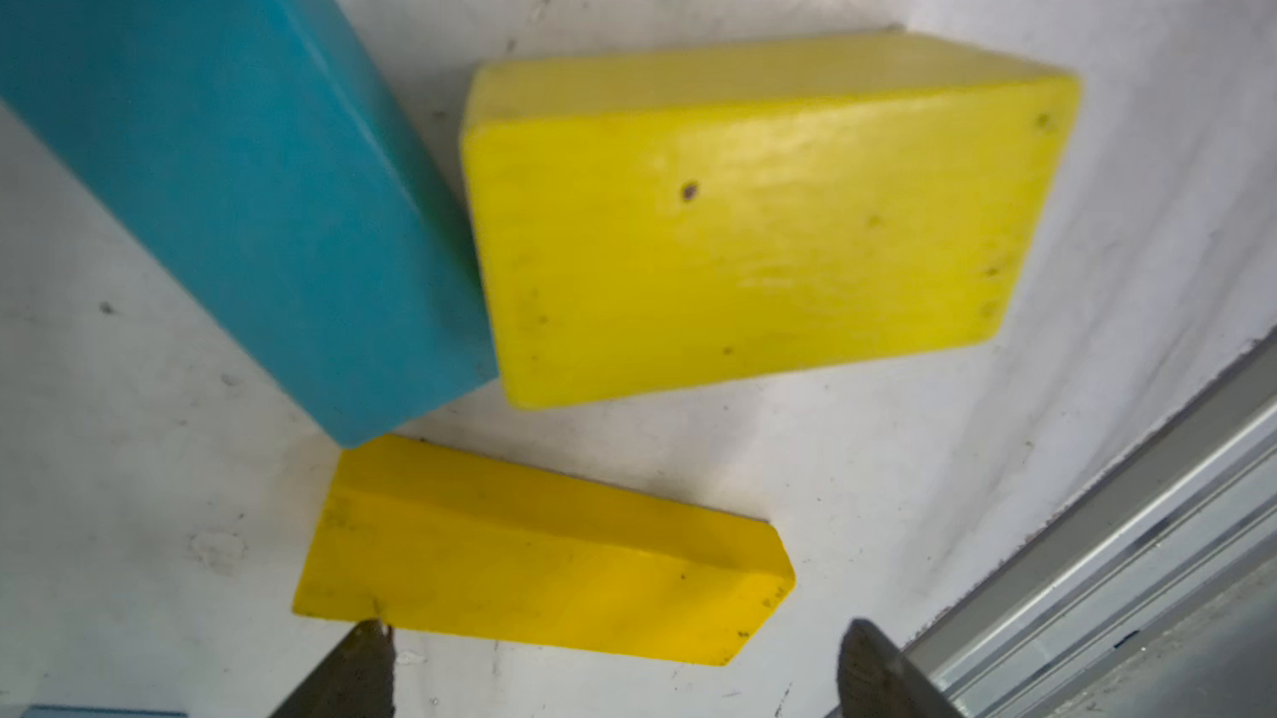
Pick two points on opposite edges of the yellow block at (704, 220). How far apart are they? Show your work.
True span ~ 5.7 cm
Opposite edges: (477, 238), (1045, 194)
Span in pixels = sqrt((1045 - 477)**2 + (238 - 194)**2) = 570 px
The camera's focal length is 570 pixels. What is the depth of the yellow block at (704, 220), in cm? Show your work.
Distance from the camera = focal length * true span / span in pixels = 570 * 5.7 / 570 = 5.7 cm
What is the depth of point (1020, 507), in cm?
14.2
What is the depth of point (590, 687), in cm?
15.2
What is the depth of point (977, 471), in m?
0.13
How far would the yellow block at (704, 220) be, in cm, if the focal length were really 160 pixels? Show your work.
Distance from the camera = focal length * true span / span in pixels = 160 * 5.7 / 570 = 1.6 cm
